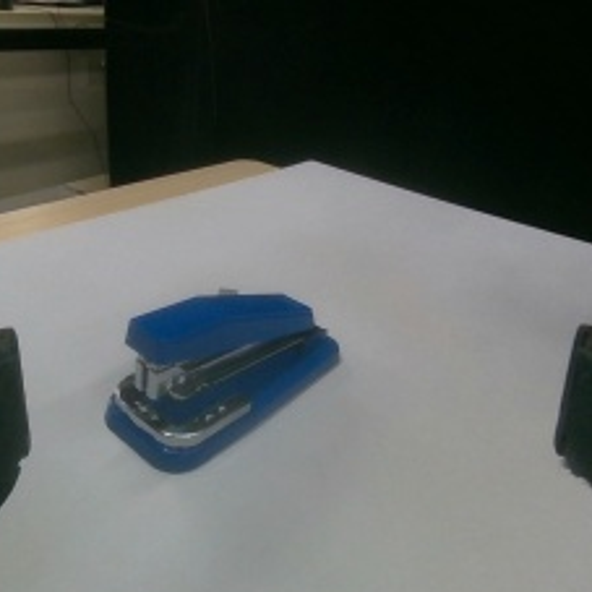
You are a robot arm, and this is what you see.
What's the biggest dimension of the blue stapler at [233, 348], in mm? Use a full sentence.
The object referred to as the blue stapler at [233, 348] is roughly 113 mm long.
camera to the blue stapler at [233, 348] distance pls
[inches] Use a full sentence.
The depth of the blue stapler at [233, 348] is 10.5 in.
